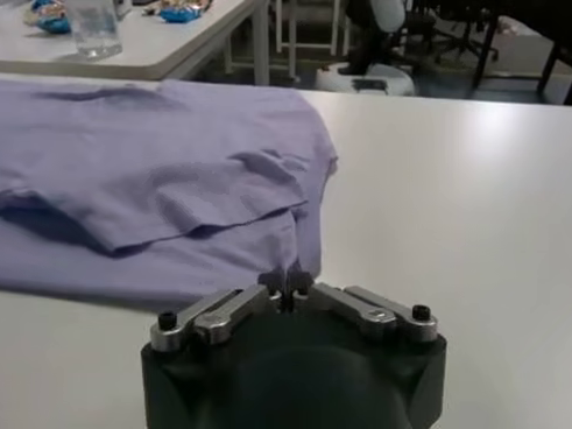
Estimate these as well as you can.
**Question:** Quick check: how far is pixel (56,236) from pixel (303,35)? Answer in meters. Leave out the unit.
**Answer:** 3.998

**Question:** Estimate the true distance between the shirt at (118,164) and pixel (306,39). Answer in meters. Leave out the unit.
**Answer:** 3.821

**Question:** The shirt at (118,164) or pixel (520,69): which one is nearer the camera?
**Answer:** shirt at (118,164)

